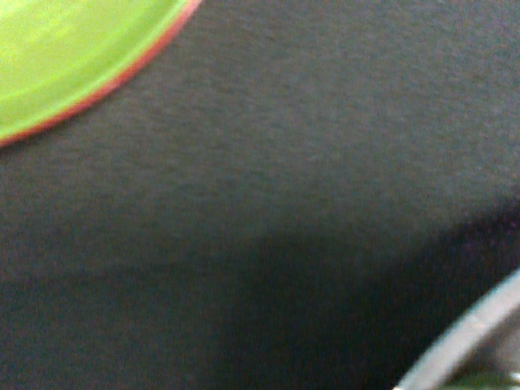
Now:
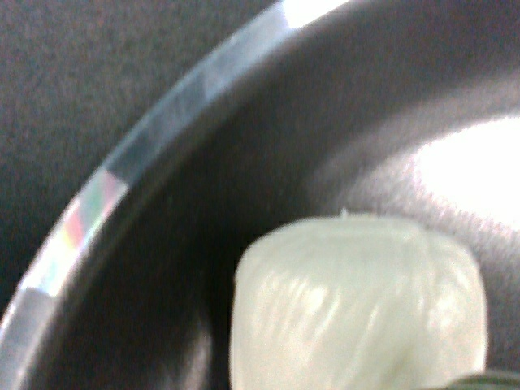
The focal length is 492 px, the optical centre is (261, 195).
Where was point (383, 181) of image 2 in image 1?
out of view
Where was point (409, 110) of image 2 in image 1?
out of view
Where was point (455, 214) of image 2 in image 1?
out of view
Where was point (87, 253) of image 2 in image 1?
out of view
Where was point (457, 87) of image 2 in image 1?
out of view
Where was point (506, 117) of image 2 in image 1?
out of view
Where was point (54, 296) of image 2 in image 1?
out of view
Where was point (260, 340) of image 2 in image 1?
out of view
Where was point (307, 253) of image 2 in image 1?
out of view
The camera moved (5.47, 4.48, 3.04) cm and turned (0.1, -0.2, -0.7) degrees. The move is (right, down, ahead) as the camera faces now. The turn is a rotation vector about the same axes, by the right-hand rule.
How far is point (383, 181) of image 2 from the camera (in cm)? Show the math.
In image 1: out of view, so can't triangulate
Depth ~ 10.8 cm
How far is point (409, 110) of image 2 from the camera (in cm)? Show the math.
In image 1: out of view, so can't triangulate
Depth ~ 10.2 cm
